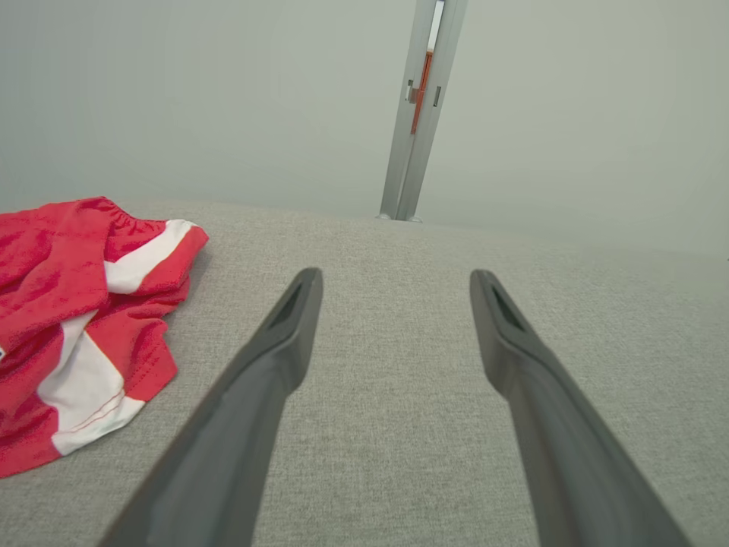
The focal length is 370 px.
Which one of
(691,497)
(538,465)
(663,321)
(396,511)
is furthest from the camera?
(663,321)

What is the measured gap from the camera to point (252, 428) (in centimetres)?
6.7

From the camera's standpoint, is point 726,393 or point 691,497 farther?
point 726,393

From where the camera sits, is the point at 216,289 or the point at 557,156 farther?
the point at 557,156

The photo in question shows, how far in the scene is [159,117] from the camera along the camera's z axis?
2.087ft

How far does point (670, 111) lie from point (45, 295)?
1.00 meters

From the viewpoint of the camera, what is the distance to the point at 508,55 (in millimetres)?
623

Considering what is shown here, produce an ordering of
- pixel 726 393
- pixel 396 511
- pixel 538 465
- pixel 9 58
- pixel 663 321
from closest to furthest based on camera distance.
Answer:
pixel 538 465 < pixel 396 511 < pixel 726 393 < pixel 663 321 < pixel 9 58

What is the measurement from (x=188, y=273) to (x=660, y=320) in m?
0.43

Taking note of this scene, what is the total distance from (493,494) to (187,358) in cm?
19.0

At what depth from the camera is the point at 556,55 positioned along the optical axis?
62.7 centimetres

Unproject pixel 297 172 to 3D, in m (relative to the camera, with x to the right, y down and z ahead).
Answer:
(-0.126, -0.193, 0.709)

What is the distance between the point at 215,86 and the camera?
0.62 metres

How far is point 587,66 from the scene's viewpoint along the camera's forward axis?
2.102 ft

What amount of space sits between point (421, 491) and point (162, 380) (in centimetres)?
15.3

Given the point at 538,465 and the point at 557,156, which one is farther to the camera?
the point at 557,156

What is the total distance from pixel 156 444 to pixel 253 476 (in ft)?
0.51

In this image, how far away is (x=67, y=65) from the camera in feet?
1.90

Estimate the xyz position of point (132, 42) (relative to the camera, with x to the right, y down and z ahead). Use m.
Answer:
(-0.361, -0.361, 0.572)

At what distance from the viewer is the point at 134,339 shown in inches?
8.27

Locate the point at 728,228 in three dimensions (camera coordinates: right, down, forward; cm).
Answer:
(94.0, -11.6, 87.6)

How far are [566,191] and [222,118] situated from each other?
0.71 meters

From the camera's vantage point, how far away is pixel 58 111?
616 mm
